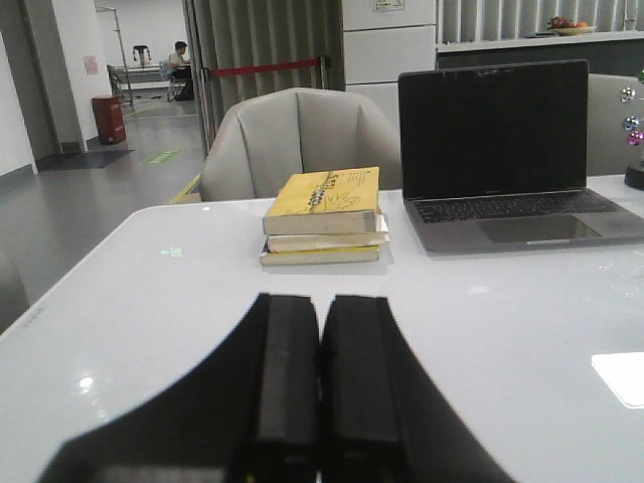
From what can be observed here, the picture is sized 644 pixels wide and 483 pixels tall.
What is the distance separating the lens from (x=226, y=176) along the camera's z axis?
1.09 meters

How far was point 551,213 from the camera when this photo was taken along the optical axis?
0.71 metres

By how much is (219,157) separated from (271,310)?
102.3 cm

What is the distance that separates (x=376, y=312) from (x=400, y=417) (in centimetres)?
3.4

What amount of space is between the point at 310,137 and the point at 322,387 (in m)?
1.11

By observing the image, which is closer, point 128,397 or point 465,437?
point 465,437

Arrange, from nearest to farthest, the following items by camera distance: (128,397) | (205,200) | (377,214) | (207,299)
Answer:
(128,397) → (207,299) → (377,214) → (205,200)

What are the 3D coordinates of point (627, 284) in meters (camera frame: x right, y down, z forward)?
(0.324, 0.069, 0.530)

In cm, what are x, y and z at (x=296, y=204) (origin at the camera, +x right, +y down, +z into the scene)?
(-3.6, -1.9, 66.5)

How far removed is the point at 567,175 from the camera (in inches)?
32.09

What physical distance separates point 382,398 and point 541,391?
0.36 m

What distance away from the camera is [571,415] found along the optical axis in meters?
0.36

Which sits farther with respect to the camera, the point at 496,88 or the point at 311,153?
the point at 311,153

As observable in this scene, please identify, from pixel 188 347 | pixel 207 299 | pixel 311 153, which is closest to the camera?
pixel 188 347

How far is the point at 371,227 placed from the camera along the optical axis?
61.8cm

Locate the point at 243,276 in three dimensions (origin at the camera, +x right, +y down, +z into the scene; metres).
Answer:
(-0.099, 0.071, 0.615)

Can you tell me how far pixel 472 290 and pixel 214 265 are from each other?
1.073 ft

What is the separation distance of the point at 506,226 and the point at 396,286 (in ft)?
0.71

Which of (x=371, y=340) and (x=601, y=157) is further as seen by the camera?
(x=601, y=157)

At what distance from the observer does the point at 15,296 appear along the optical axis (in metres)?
0.73

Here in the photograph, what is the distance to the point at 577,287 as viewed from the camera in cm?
53.1

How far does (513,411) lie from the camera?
1.207 ft

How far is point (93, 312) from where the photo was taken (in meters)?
0.56
